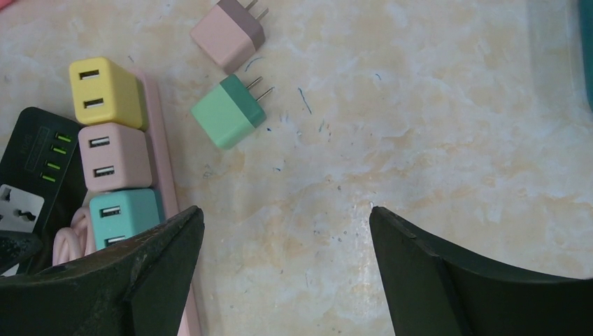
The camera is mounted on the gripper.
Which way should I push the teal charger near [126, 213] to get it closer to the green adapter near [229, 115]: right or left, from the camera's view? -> right
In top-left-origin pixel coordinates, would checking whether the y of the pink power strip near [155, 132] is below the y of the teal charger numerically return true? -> yes
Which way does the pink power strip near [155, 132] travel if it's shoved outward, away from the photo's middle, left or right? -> left
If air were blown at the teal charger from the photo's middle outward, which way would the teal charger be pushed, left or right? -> left
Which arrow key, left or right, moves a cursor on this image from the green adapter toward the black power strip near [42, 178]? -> left
